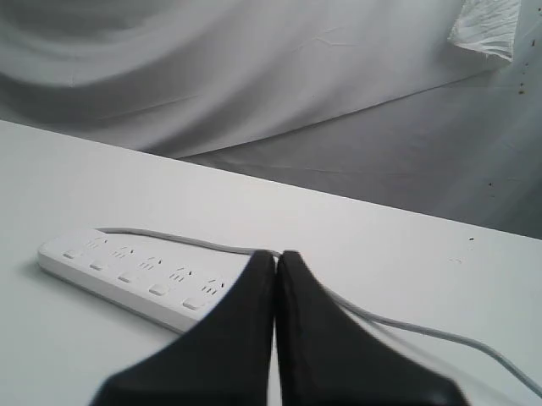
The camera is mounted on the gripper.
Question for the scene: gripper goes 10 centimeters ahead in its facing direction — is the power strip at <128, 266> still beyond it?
yep
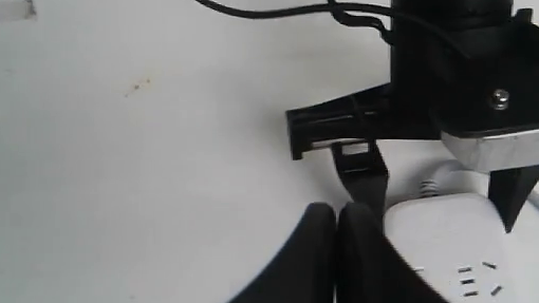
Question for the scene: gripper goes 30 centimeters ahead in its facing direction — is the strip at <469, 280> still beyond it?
nope
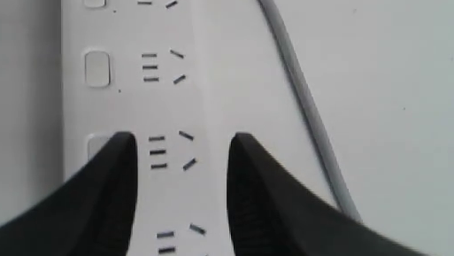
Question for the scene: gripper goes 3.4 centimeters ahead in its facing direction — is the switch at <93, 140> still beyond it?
yep
